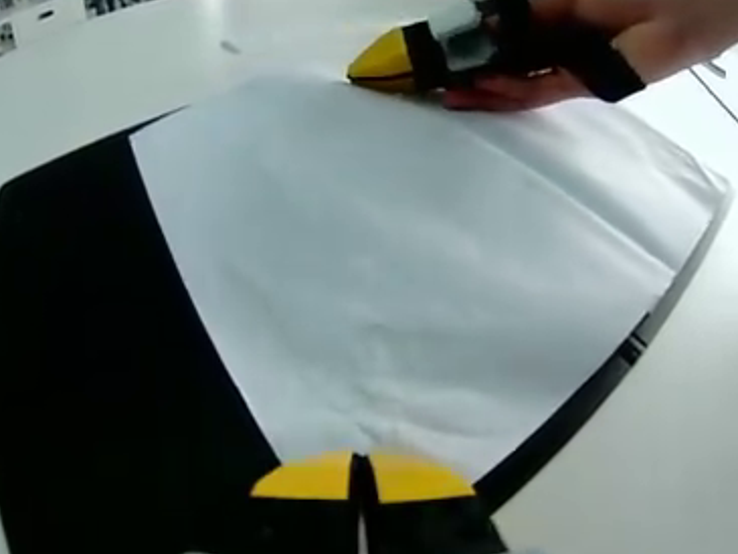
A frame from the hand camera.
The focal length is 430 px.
Which sits further from the lens, the spot at pixel [474, 257] or the spot at pixel [569, 187]?
The spot at pixel [569, 187].

So how far away from us is the spot at pixel [660, 178] in this picture?
23.3 cm.

Note to self: check how much farther the spot at pixel [67, 182] is from the camera than the spot at pixel [464, 437].
9.3 cm.

What's the length of the vector from the spot at pixel [668, 69] to the spot at pixel [389, 348]?
24.1 cm.

